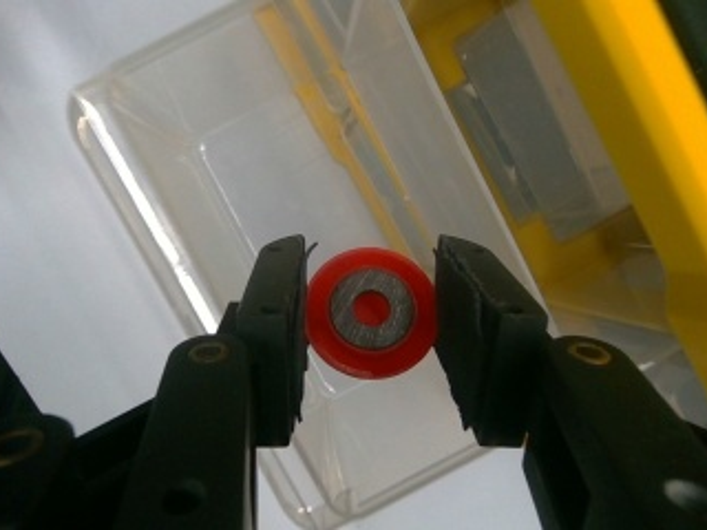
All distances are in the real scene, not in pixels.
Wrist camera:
The direct distance between pixel x=330, y=228 and pixel x=372, y=451 works out to 199 mm.
The direct distance between pixel x=690, y=111 and pixel x=546, y=272 works out to 117 mm.
The direct distance between pixel x=655, y=124 and pixel x=18, y=272 works out to 425 mm.
Seen from the camera, pixel x=330, y=228 lies at a depth of 404 mm.
Depth-wise, of pixel x=18, y=272 and pixel x=546, y=272, the nearer is pixel x=546, y=272.
The distance between the camera and pixel x=655, y=124 comes out to 102 mm.
Comparing pixel x=690, y=111 with pixel x=372, y=451, the object at greater depth is pixel x=372, y=451.
From where the picture was taken, pixel x=661, y=217 is about 111 mm away.
